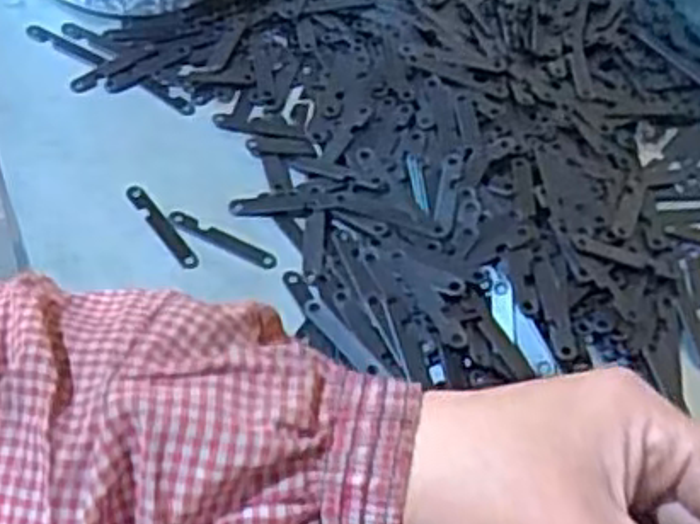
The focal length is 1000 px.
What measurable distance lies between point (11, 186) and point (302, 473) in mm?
221

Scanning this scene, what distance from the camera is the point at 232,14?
53.8 cm

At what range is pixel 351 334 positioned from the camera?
0.420 metres

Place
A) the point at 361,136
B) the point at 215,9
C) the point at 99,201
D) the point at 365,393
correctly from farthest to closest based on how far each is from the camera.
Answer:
the point at 215,9 → the point at 361,136 → the point at 99,201 → the point at 365,393

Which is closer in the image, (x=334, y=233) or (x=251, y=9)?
(x=334, y=233)

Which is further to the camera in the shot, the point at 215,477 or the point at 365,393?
the point at 365,393

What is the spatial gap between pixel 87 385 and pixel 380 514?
3.80 inches

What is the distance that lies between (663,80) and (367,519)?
0.348 metres

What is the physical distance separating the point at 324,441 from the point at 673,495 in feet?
0.349

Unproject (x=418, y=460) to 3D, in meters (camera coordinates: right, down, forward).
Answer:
(0.019, 0.058, 0.307)

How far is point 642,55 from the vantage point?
0.572 metres

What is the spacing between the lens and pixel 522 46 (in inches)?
21.38

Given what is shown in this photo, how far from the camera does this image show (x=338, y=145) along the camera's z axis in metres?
0.484

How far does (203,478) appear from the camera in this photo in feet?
0.933

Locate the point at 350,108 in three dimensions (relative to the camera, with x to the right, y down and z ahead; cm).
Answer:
(-0.1, -7.6, 49.8)

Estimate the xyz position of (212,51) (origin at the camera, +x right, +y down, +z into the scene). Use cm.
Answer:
(-7.2, -11.0, 51.7)

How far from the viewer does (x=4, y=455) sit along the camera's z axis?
0.966 feet

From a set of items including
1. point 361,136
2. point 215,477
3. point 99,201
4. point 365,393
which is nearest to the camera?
point 215,477

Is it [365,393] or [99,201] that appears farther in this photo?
[99,201]

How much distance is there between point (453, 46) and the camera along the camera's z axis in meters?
0.529

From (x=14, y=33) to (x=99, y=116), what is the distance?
76 mm

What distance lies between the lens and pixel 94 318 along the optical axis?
330 mm

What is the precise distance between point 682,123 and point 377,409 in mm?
306
